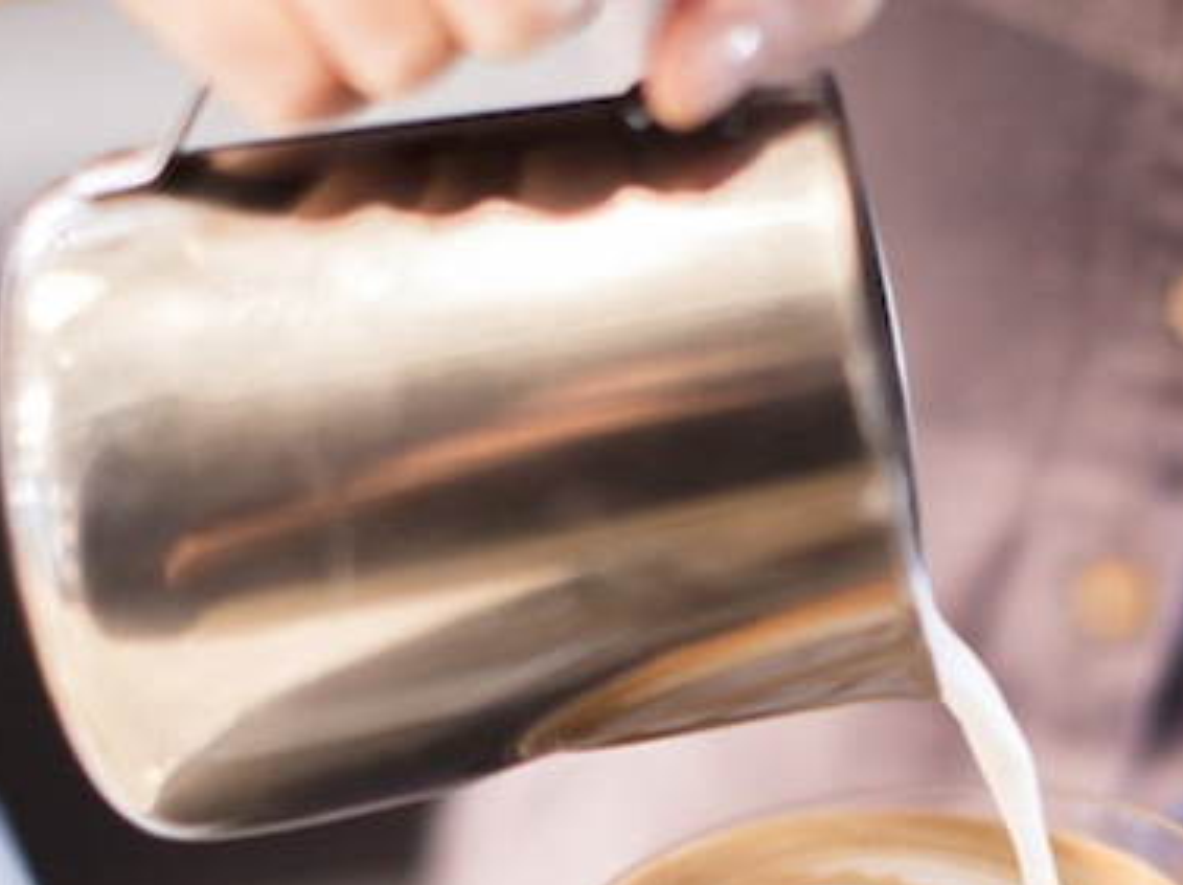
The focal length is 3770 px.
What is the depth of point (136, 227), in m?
0.442
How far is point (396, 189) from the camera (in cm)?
44.4
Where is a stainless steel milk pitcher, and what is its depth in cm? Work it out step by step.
Pixel: (447, 453)
Edge pixels: (14, 519), (899, 378)
Size in pixels = sqrt((899 - 14)^2 + (519 - 378)^2) = 896 px
True size: about 10.5 cm
Distance from the camera = focal length * true size / size in pixels = 3770 * 10.5 / 896 = 44.2 cm
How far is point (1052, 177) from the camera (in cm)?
57.4
